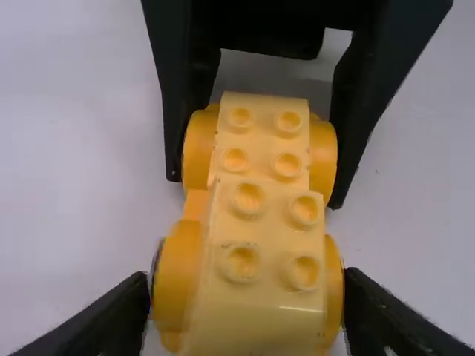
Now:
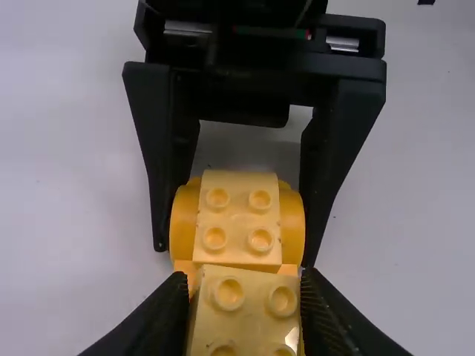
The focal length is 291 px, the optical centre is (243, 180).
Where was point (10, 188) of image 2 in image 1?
[25, 124]
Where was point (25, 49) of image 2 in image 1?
out of view
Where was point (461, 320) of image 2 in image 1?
out of view
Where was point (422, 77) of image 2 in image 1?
out of view
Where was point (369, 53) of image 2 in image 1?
moved
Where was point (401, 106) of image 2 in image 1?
[460, 44]
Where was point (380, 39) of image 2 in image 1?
moved
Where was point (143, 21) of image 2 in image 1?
moved
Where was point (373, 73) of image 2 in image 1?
out of view
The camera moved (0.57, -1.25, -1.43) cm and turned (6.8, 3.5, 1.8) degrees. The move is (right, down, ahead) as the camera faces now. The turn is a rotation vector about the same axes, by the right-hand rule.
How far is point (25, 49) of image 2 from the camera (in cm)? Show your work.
Match in image 1: out of view, so can't triangulate
Estimated depth: about 22.3 cm
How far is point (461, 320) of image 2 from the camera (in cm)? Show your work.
Match in image 1: out of view, so can't triangulate
Estimated depth: about 13.5 cm
